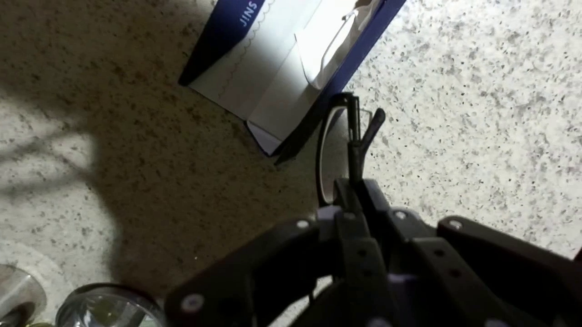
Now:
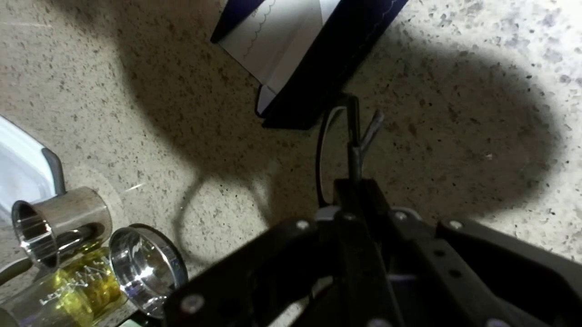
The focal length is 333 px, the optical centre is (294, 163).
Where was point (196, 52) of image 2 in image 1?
[156, 94]
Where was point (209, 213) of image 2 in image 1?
[188, 250]
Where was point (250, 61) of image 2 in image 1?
[227, 99]
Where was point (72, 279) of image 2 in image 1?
out of view
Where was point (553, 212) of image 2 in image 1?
[482, 181]
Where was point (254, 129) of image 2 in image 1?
[237, 161]
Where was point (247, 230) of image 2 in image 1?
hidden
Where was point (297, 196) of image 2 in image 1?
[287, 213]
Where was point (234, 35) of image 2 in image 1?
[206, 76]
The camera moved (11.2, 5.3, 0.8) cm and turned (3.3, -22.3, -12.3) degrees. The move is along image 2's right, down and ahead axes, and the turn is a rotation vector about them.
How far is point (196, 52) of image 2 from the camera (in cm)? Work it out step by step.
Match in image 1: (156, 94)
Lens distortion: small
With the camera's turn undone = (156, 94) rotated by (-3.3, 22.3, 12.3) degrees = (307, 106)
Parallax in x = 307 − 196 = 111 px
Pixels from centre = 307 − 294 = 13 px
Depth = (focal length × move right − pixels from centre × move ahead) / parallax = (333 × 11.2 − 13 × 0.8) / 111 = (3729.6 − 10.4) / 111 = 3719.2 / 111 = 33.5 cm
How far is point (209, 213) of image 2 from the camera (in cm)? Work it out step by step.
Match in image 1: (188, 250)
Lens distortion: small
With the camera's turn undone = (188, 250) rotated by (-3.3, 22.3, 12.3) degrees = (302, 255)
Parallax in x = 302 − 209 = 93 px
Pixels from centre = 302 − 294 = 8 px
Depth = (focal length × move right − pixels from centre × move ahead) / parallax = (333 × 11.2 − 8 × 0.8) / 93 = (3729.6 − 6.4) / 93 = 3723.2 / 93 = 40.0 cm
